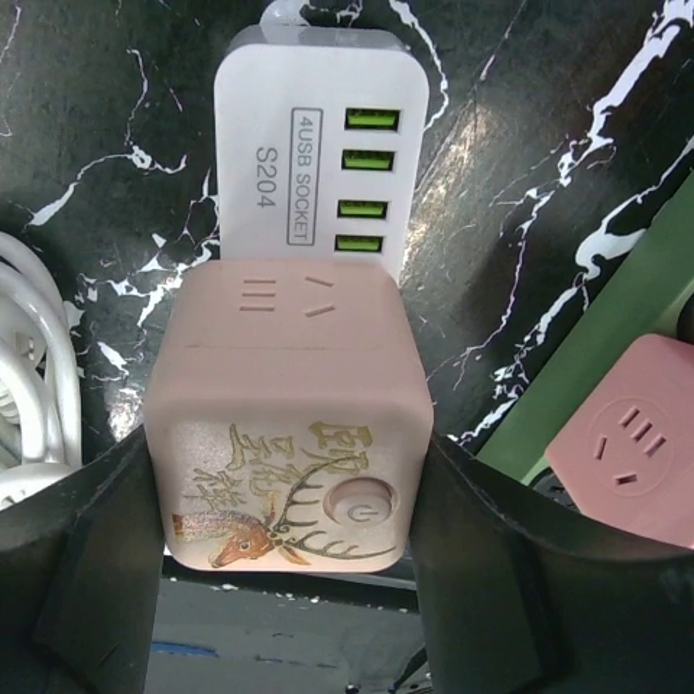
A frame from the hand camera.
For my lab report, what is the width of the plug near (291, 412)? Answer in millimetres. Looks like 54 mm.
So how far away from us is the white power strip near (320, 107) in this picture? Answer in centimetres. Maybe 12.9 cm.
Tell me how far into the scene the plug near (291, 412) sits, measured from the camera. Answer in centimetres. It's 10.5 cm away.
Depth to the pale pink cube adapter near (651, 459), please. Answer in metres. Approximately 0.169 m.
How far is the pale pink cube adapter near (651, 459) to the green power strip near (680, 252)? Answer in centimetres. Looks like 6.9 cm.
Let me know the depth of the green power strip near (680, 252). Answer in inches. 7.2 in from the camera.
